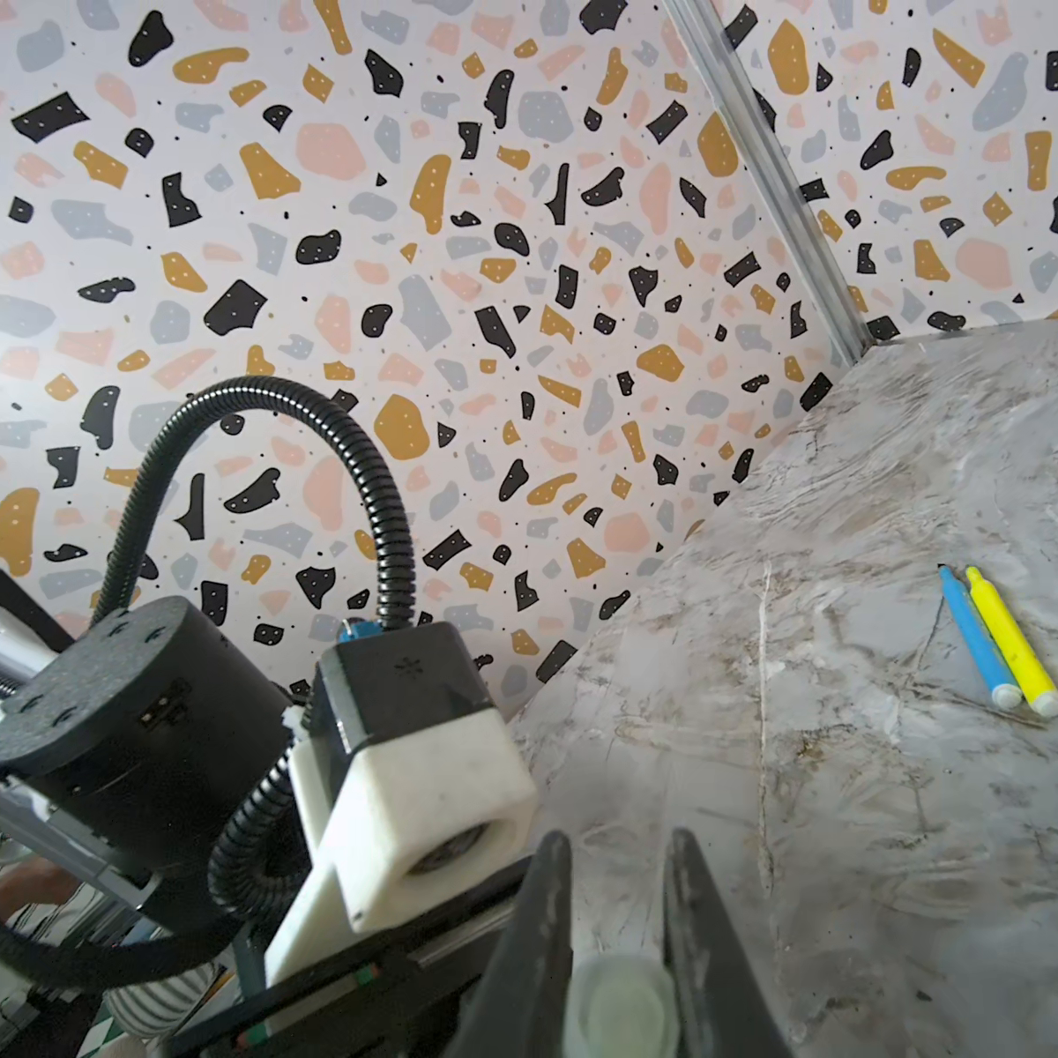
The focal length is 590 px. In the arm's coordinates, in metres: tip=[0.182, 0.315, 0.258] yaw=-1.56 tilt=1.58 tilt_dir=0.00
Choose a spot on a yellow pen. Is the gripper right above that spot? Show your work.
Yellow pen: pixel (1039, 689)
Where the gripper would land: below the picture
Offset right in the picture ≈ 0.116 m
Offset up in the picture ≈ 0.187 m
Picture right, in the arm's axes = (cos(yaw), sin(yaw)) = (cos(-1.56), sin(-1.56)) = (0.011, -1.000)
Picture up, in the arm's axes = (-sin(yaw), cos(yaw)) = (1.000, 0.011)
Move = offset right * picture right + offset up * picture up = 0.116 * (0.011, -1.000) + 0.187 * (1.000, 0.011) = (0.188, -0.114) m
Target = tip + move = (0.182, 0.315) + (0.188, -0.114) = (0.370, 0.201) m
Length of the move = sqrt(0.188^2 + (-0.114)^2) = 0.220 m
Lined up (within 0.02 m)? 0.220 >= 0.02, so no
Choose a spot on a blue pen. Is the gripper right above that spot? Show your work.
Blue pen: pixel (979, 644)
Where the gripper would land: below the picture
Offset right in the picture ≈ 0.107 m
Offset up in the picture ≈ 0.230 m
Picture right, in the arm's axes = (cos(yaw), sin(yaw)) = (cos(-1.56), sin(-1.56)) = (0.011, -1.000)
Picture up, in the arm's axes = (-sin(yaw), cos(yaw)) = (1.000, 0.011)
Move = offset right * picture right + offset up * picture up = 0.107 * (0.011, -1.000) + 0.230 * (1.000, 0.011) = (0.231, -0.104) m
Target = tip + move = (0.182, 0.315) + (0.231, -0.104) = (0.413, 0.211) m
Length of the move = sqrt(0.231^2 + (-0.104)^2) = 0.253 m
Lined up (within 0.02 m)? 0.253 >= 0.02, so no
